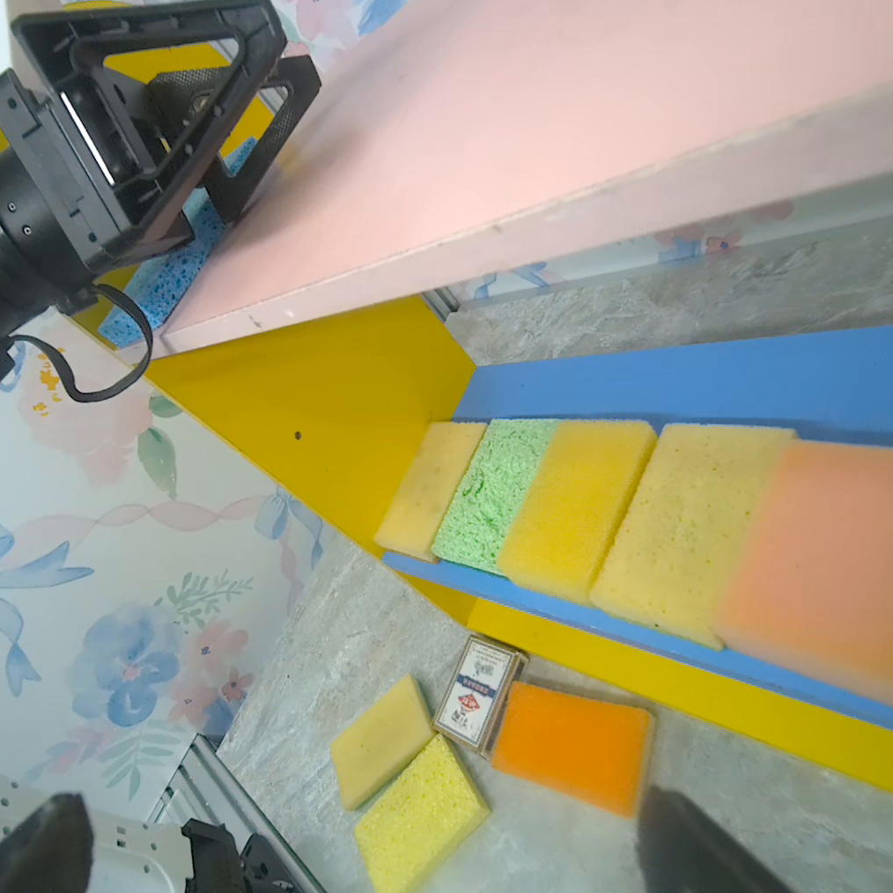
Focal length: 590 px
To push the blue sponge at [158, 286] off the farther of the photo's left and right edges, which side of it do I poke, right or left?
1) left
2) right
1
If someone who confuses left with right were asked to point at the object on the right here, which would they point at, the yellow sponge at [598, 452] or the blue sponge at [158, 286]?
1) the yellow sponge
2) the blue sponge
2
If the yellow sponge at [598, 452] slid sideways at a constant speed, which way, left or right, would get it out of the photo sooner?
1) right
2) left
1
